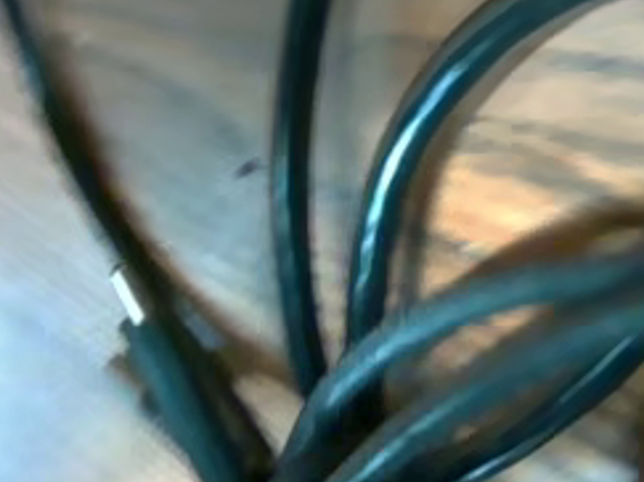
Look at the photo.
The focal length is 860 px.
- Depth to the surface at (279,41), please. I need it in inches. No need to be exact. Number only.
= 4
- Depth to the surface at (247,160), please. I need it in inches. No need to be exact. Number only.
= 5
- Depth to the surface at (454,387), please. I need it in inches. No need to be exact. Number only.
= 3
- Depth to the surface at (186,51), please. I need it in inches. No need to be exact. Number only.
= 5
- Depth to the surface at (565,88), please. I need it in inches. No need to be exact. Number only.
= 3
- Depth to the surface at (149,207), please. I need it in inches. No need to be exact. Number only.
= 6
